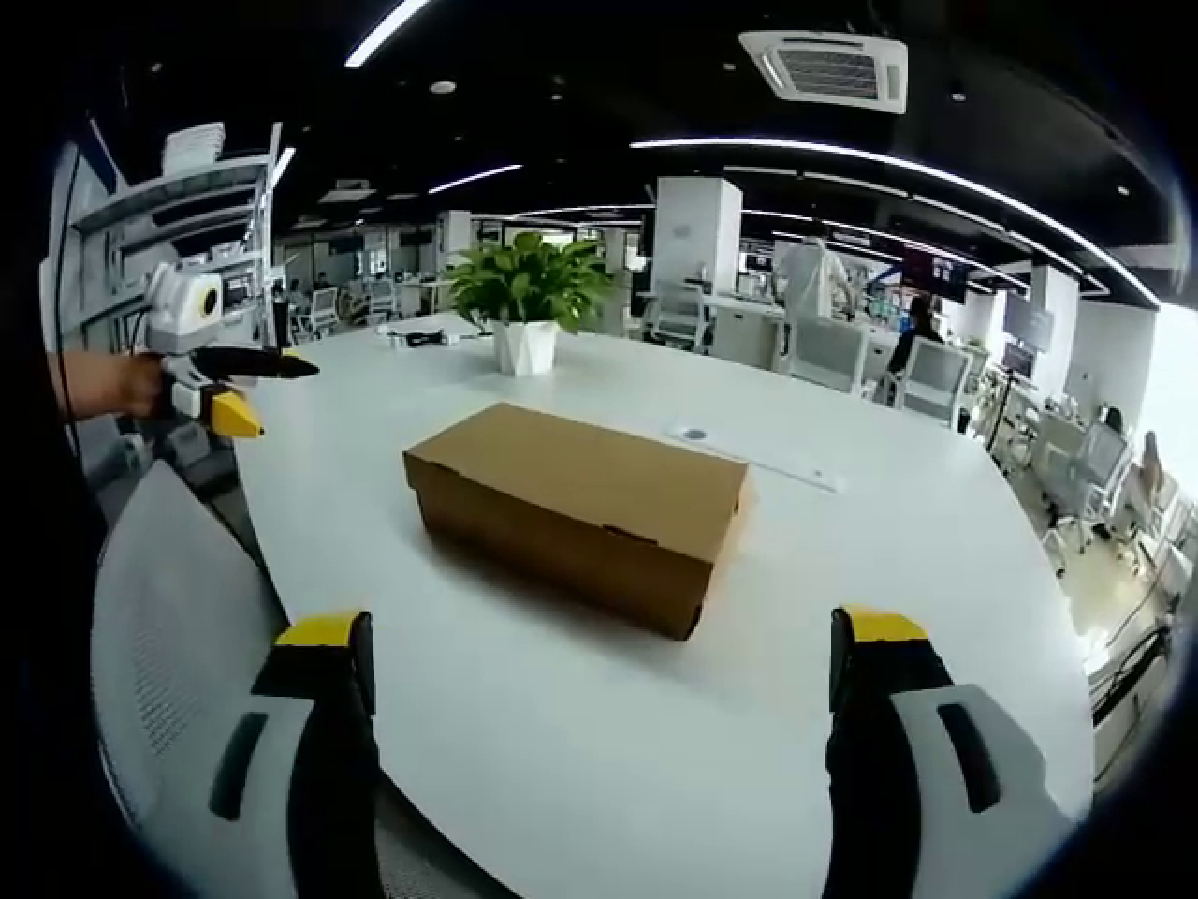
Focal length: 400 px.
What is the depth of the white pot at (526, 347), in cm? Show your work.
Physical span ≈ 13.9 cm
Edge pixels: (495, 349), (555, 347)
Span in the image = √((555 - 495)² + (349 - 347)²) = 60 px
Distance from the camera = focal length × physical span / span in the image = 400 × 13.9 / 60 = 92.7 cm
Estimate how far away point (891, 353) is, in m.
2.202
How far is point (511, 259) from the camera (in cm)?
76.1
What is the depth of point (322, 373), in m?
0.915
